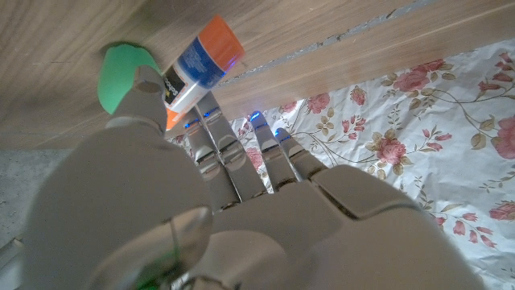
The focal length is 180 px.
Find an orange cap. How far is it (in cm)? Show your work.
Location: (219, 40)
Edge pixels: (208, 53), (232, 34)
Size in the image = sqrt((232 - 208)^2 + (53 - 34)^2) = 31 px
Physical size: about 1.8 cm
Distance = focal length * physical size / size in the image = 180 * 1.8 / 31 = 10.5 cm
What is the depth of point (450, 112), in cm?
37.4
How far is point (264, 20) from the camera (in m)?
0.20
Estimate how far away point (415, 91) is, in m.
0.41
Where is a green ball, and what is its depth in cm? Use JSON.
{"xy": [127, 56], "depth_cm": 19.0}
